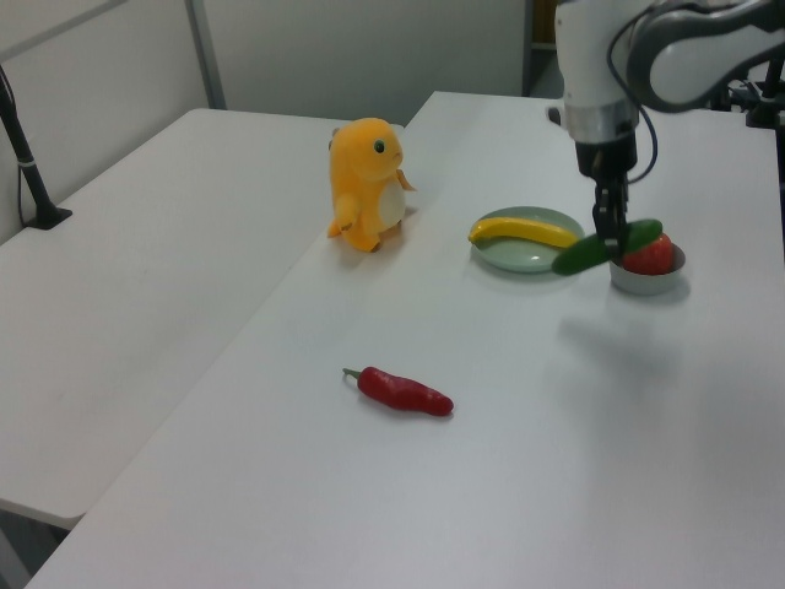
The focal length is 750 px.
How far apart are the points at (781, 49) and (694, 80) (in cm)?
8.8
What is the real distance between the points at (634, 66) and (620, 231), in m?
0.26
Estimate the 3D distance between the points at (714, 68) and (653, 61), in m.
0.06
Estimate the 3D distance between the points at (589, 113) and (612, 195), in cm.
11.9
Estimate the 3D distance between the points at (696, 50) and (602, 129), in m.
0.17
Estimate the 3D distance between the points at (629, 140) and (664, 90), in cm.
15.5
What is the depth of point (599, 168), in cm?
95.6
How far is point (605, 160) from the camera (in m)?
0.95
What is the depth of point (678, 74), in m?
0.77
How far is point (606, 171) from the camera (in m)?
0.95
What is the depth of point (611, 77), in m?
0.88
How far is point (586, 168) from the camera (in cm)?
96.8
